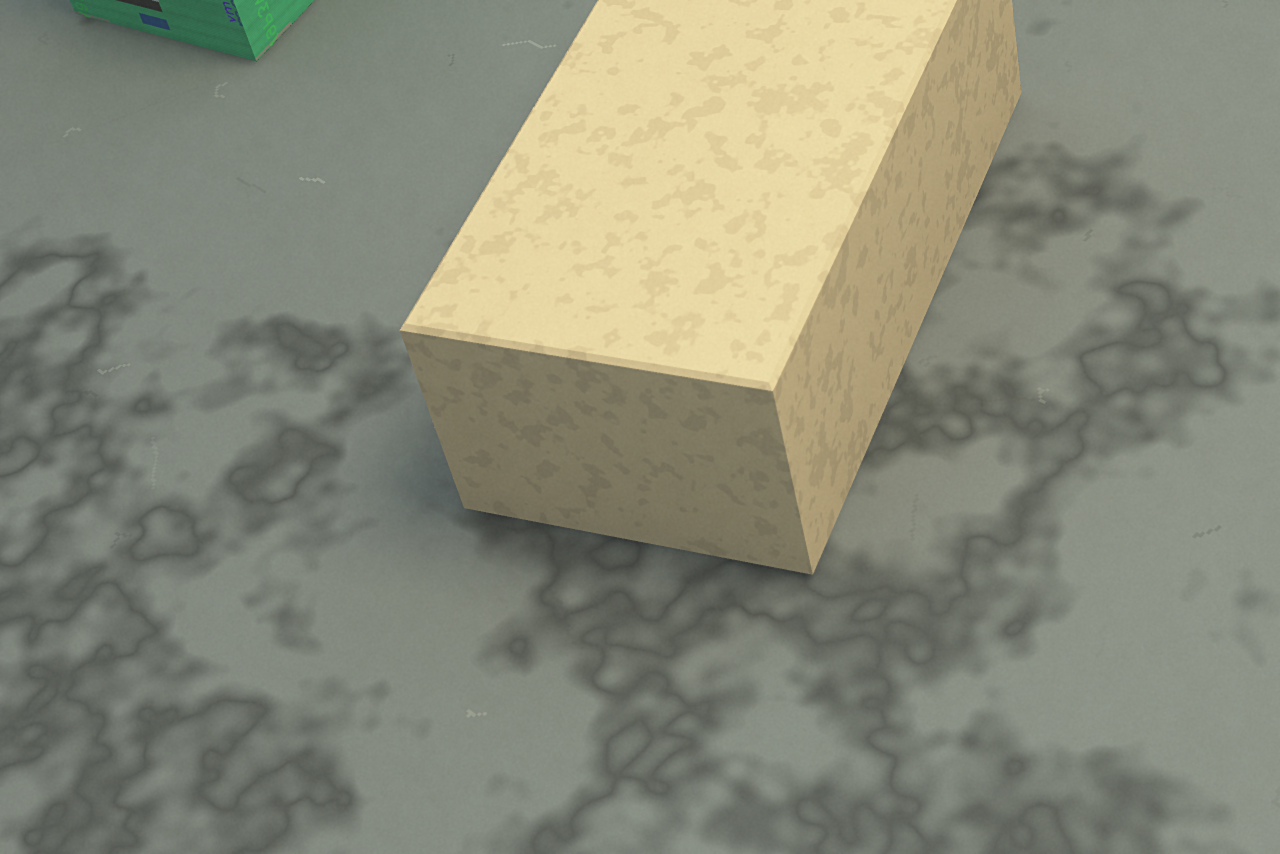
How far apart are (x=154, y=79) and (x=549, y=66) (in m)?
0.08

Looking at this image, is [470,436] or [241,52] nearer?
[470,436]

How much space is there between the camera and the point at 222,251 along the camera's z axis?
457 millimetres

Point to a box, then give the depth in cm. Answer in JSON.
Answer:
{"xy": [710, 265], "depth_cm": 36.9}

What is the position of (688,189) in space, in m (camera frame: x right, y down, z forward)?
(0.007, -0.035, 0.381)

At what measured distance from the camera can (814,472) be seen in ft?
1.23

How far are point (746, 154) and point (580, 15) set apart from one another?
11.0cm

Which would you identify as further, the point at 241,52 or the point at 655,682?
the point at 241,52

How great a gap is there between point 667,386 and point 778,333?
0.057 ft

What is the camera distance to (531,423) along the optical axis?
378mm

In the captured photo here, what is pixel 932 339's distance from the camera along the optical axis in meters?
0.41

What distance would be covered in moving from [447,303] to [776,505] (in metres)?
0.06

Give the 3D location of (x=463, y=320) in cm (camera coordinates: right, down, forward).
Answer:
(-2.6, -1.5, 37.1)

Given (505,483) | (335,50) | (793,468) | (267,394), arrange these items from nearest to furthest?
(793,468) < (505,483) < (267,394) < (335,50)

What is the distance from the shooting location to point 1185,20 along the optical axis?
450 millimetres

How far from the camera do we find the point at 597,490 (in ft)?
1.26

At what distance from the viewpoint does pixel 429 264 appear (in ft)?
1.46

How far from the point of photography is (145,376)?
1.438 ft
